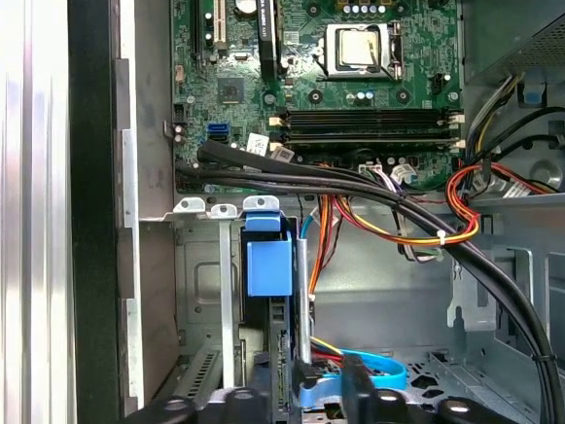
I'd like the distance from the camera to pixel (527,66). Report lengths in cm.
Approximately 30.0 centimeters.
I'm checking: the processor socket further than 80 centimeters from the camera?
No.
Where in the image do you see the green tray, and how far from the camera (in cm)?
The camera can't see the green tray from here.
